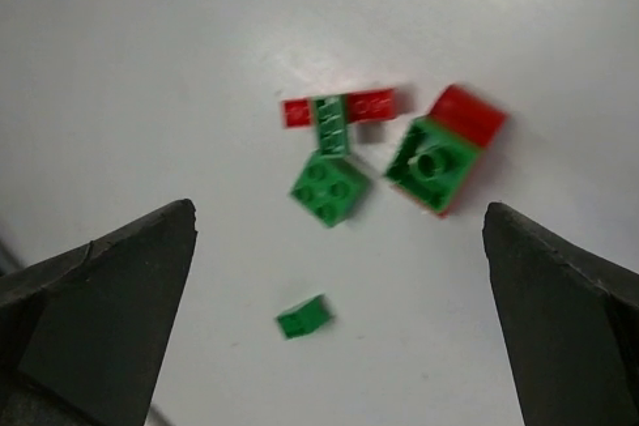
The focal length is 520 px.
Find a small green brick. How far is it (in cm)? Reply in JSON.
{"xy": [328, 110], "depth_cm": 26.2}
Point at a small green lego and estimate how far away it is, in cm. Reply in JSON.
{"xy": [302, 319], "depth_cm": 30.2}
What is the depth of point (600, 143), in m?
0.233
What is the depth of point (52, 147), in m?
0.408
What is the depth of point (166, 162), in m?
0.355
